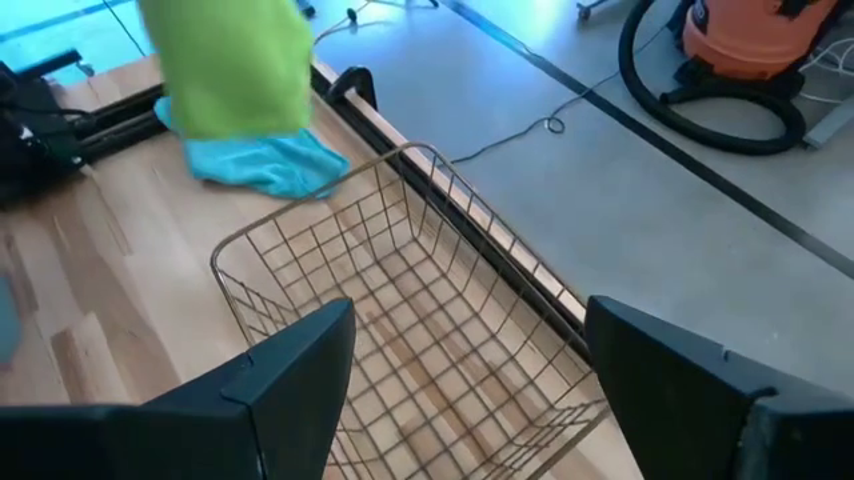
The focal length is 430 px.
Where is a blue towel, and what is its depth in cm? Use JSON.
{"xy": [286, 166], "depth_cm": 55.6}
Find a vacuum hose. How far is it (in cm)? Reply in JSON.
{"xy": [718, 140], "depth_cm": 176.6}
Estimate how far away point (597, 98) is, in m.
1.950
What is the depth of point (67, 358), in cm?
43.1
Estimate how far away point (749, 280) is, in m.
1.447
